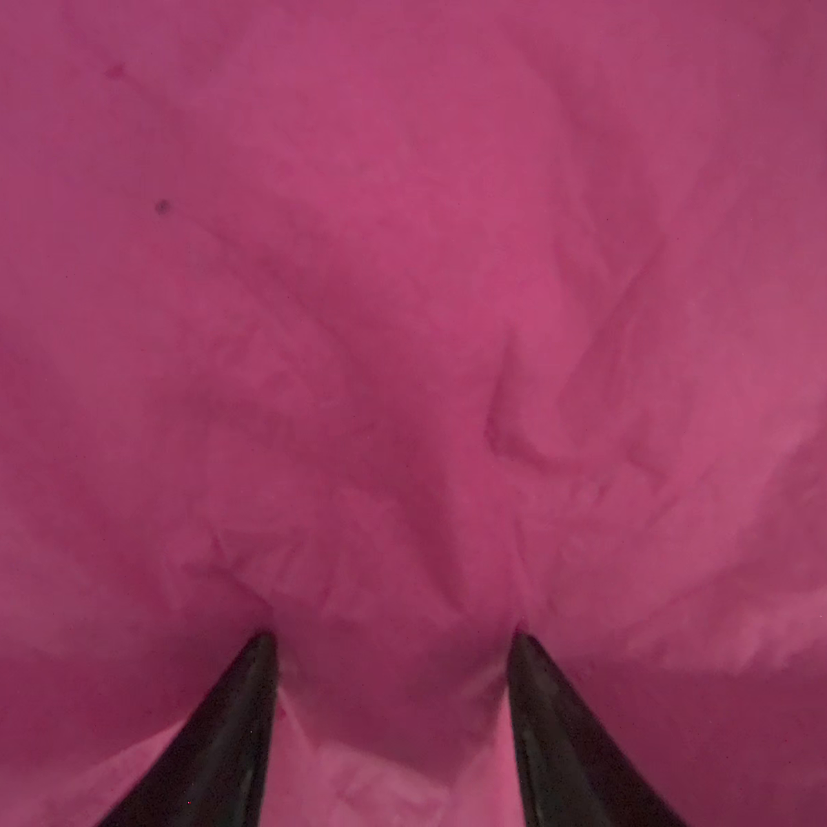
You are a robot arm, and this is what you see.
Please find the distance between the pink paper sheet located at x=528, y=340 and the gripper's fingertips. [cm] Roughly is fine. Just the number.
7
